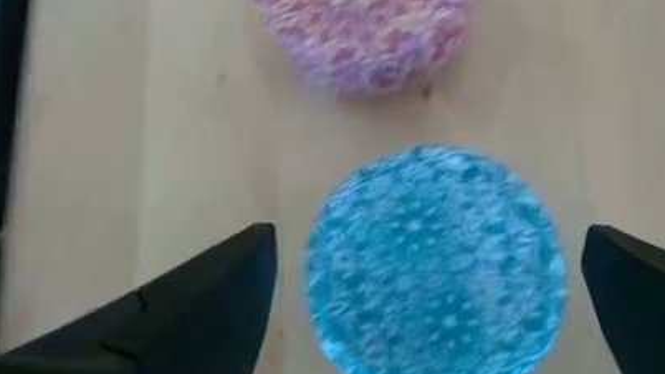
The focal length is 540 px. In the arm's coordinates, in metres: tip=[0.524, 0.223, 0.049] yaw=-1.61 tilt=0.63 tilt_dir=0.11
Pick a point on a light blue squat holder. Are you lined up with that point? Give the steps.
Light blue squat holder: at (437, 278)
Where the gripper would land if lowered vertically: (438, 251)
Error right in the image ≈ 0.000 m
Error up in the image ≈ -0.006 m
Image right, in the arm's axes = (cos(yaw), sin(yaw)) = (cos(-1.61), sin(-1.61)) = (-0.039, -0.999)
Image up, in the arm's axes = (-sin(yaw), cos(yaw)) = (0.999, -0.039)
Move = error right × image right + error up × image up = 0.000 × (-0.039, -0.999) + (-0.006) × (0.999, -0.039) = (-0.006, 0.000) m
Goal = tip + move = (0.524, 0.223) + (-0.006, 0.000) = (0.518, 0.223) m
Length of the move = √((-0.006)² + 0.000²) = 0.006 m
Lined up (within 0.02 m)? 0.006 < 0.02, so yes
